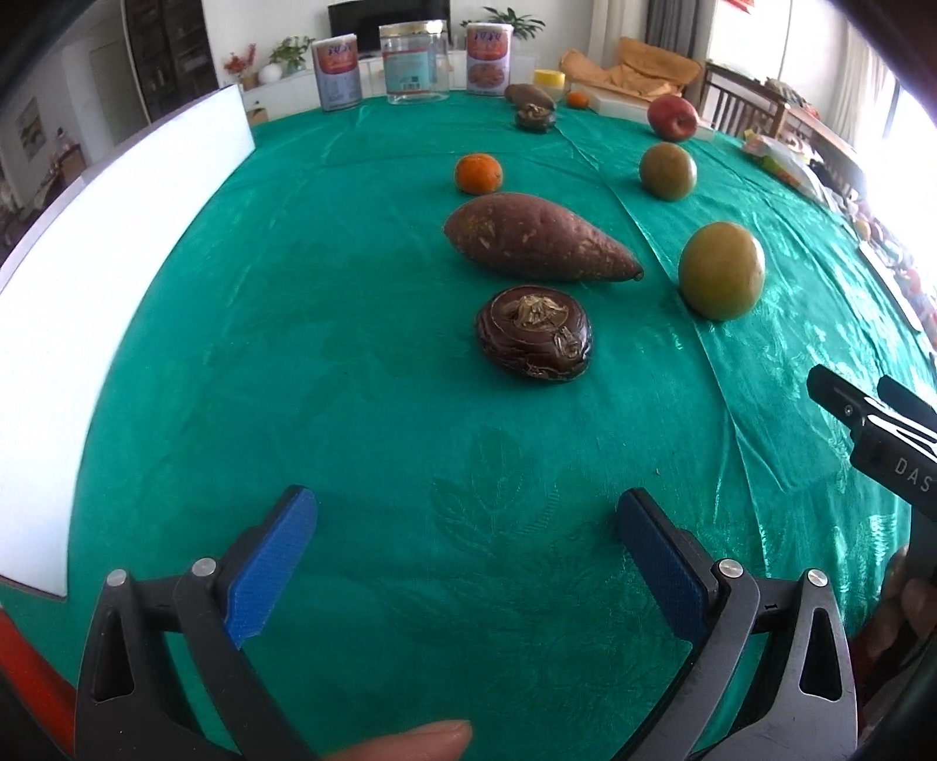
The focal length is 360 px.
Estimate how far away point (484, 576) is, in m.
0.100
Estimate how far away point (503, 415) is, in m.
0.130
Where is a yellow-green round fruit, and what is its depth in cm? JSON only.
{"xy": [722, 270], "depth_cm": 13.1}
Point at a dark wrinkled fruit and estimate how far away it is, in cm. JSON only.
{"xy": [536, 333], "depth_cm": 12.3}
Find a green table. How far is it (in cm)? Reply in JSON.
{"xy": [293, 352], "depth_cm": 14.7}
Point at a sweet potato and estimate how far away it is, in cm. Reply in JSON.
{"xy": [536, 245], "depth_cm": 14.2}
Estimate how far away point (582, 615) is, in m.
0.092
